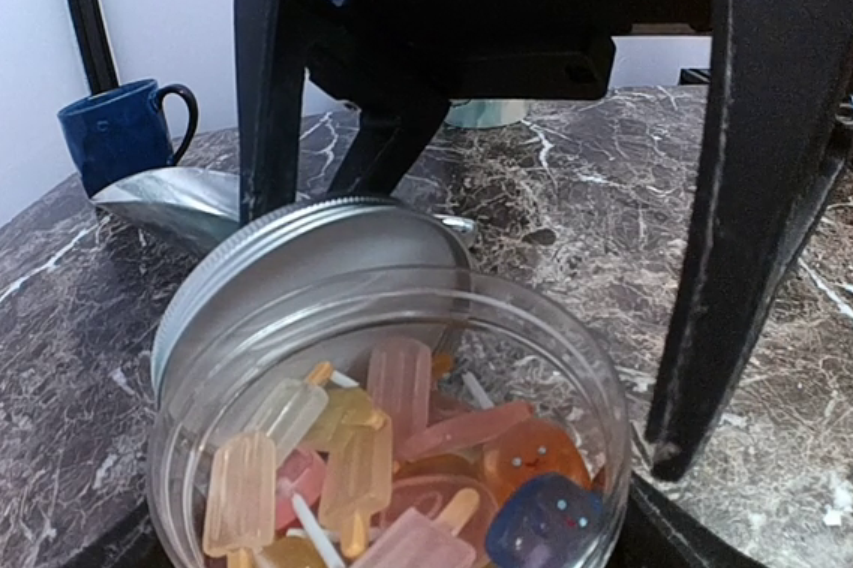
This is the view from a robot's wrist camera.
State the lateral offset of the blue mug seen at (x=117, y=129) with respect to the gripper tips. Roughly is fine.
Something like 21 cm left.
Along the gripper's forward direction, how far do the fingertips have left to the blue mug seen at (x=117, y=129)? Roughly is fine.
Roughly 29 cm ahead of the tips.
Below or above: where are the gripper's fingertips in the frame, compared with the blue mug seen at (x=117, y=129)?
In the frame, the gripper's fingertips are below the blue mug seen at (x=117, y=129).
